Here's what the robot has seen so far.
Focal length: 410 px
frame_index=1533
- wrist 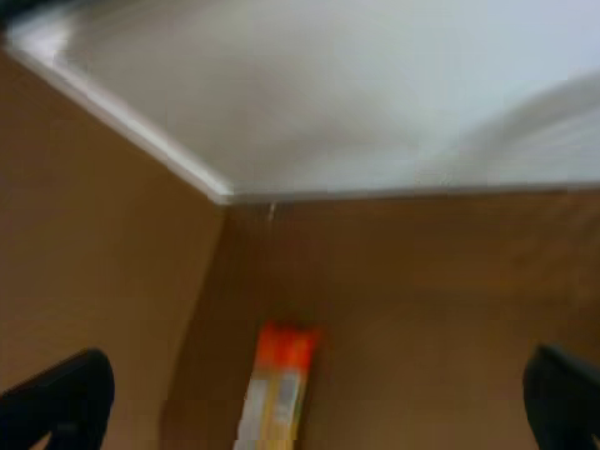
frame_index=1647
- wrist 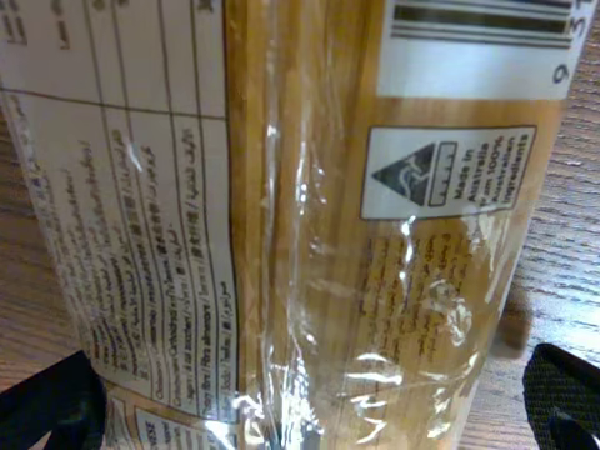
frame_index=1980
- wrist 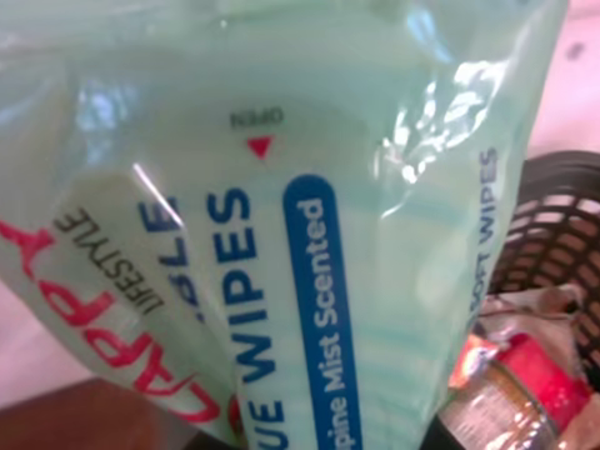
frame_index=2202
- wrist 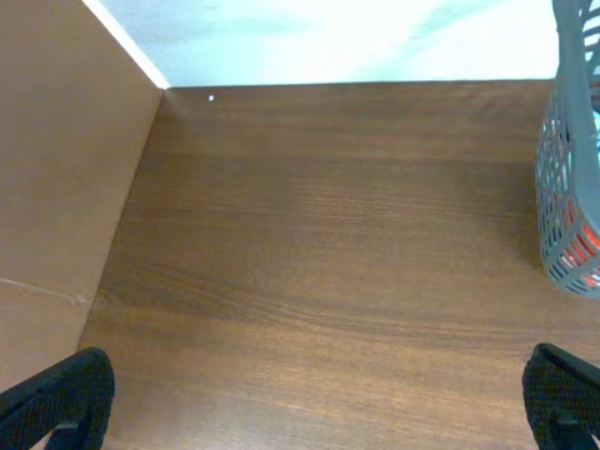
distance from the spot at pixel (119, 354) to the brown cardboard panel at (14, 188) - 27 cm
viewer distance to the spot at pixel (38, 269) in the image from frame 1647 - 11 cm
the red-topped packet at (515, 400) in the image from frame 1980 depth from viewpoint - 33 cm
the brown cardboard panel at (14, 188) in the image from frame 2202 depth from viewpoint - 55 cm
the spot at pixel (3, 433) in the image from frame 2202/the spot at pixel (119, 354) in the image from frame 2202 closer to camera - The spot at pixel (3, 433) in the image from frame 2202
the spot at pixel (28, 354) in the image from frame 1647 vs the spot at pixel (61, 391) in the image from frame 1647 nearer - The spot at pixel (61, 391) in the image from frame 1647
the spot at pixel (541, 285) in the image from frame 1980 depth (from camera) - 45 cm
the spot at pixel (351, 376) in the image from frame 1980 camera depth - 6 cm
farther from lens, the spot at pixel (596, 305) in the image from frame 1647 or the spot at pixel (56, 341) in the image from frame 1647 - The spot at pixel (56, 341) in the image from frame 1647
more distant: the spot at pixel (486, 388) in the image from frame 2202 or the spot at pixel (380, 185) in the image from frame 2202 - The spot at pixel (380, 185) in the image from frame 2202
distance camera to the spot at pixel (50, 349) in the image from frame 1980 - 47 cm
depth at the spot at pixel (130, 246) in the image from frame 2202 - 70 cm
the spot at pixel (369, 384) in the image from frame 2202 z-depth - 52 cm
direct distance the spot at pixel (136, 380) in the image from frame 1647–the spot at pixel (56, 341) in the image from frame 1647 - 6 cm
